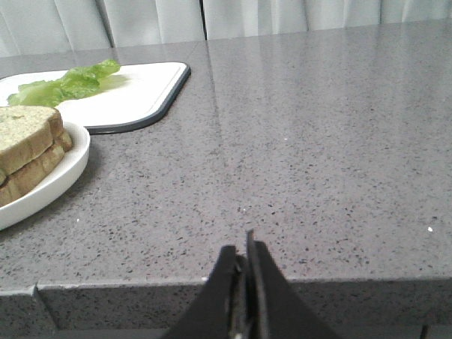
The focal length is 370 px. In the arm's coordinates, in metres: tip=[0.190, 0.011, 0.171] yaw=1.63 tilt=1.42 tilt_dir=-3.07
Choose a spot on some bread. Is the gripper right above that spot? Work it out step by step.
Bread: at (26, 136)
Spot straight below the gripper: below the image
Offset right in the image ≈ -0.169 m
Offset up in the image ≈ 0.177 m
Image right, in the arm's axes = (cos(yaw), sin(yaw)) = (cos(1.63), sin(1.63)) = (-0.059, 0.998)
Image up, in the arm's axes = (-sin(yaw), cos(yaw)) = (-0.998, -0.059)
Move = offset right × image right + offset up × image up = -0.169 × (-0.059, 0.998) + 0.177 × (-0.998, -0.059) = (-0.167, -0.179) m
New position = tip + move = (0.190, 0.011) + (-0.167, -0.179) = (0.023, -0.168) m
Length of the move = √((-0.167)² + (-0.179)²) = 0.245 m
Lined up (within 0.02 m)? 0.245 ≥ 0.02, so no
